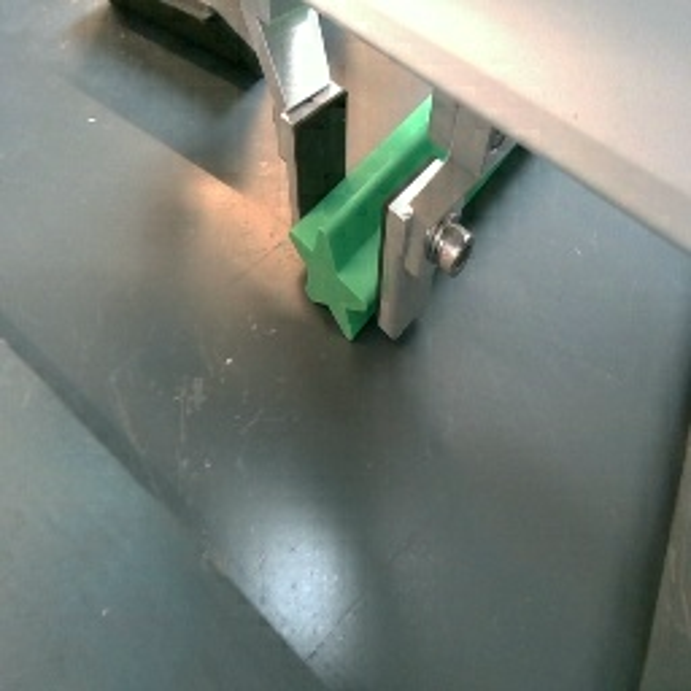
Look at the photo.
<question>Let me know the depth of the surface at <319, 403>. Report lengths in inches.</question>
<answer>Approximately 5.5 in.</answer>
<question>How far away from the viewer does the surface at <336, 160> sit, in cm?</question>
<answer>Approximately 14.1 cm.</answer>
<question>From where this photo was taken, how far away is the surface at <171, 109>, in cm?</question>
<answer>Approximately 20.7 cm.</answer>
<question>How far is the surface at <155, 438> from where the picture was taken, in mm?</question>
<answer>Approximately 136 mm.</answer>
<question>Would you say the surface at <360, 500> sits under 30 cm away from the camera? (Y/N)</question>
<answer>Y.</answer>
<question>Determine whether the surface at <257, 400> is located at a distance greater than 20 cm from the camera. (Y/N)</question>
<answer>N.</answer>
